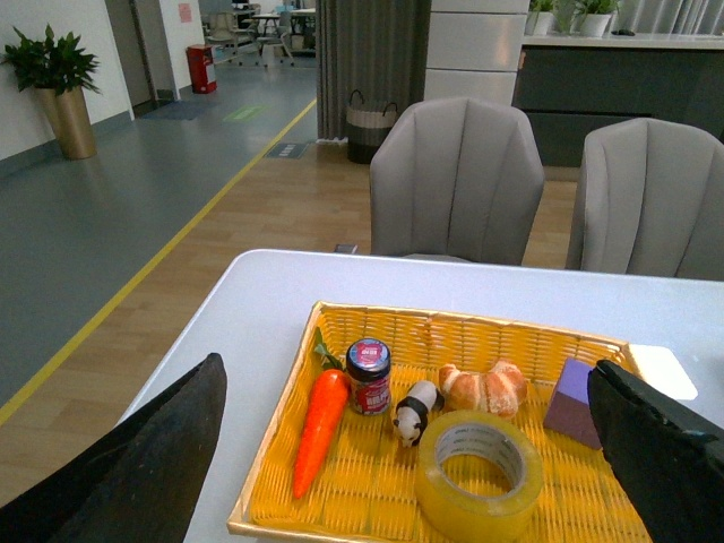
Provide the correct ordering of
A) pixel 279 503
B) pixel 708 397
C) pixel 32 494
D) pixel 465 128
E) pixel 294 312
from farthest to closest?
pixel 465 128 > pixel 294 312 > pixel 708 397 > pixel 279 503 > pixel 32 494

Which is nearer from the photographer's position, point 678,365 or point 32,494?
point 32,494

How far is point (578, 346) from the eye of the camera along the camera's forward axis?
1.787ft

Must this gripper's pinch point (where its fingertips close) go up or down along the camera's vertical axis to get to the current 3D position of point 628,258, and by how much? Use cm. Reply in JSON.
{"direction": "up", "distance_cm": 6.5}

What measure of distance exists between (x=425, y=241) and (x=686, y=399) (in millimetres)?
671

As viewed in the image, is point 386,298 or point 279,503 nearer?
point 279,503

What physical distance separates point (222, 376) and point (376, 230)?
3.236 feet

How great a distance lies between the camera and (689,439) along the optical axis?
0.235 feet

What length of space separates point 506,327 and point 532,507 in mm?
224

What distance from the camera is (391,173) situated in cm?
102.4

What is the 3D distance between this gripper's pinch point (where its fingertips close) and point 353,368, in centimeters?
36.4

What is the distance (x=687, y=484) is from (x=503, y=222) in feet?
3.302

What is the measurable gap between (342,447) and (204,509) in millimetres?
142

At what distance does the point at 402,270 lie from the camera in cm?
81.6

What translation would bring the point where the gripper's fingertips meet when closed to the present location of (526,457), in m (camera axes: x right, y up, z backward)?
(0.140, -0.140, -0.301)

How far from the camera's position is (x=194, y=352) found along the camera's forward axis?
2.038 ft

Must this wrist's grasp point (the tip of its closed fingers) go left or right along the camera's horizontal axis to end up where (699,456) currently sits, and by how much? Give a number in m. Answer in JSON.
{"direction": "right", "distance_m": 0.044}

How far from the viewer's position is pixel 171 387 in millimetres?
87

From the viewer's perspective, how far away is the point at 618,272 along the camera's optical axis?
40.79 inches

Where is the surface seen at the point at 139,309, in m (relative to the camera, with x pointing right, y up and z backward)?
(-0.949, -0.137, -1.927)

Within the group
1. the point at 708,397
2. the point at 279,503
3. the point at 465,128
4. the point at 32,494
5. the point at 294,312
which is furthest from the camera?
the point at 465,128

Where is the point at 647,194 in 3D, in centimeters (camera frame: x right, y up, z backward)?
(63.3, 18.4, -98.7)

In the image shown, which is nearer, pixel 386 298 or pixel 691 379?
pixel 691 379

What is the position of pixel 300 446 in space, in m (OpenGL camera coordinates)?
(-0.060, -0.167, -0.446)

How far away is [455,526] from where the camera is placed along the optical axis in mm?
377

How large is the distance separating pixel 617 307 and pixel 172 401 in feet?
2.545

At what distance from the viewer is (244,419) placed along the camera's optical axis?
0.514 meters
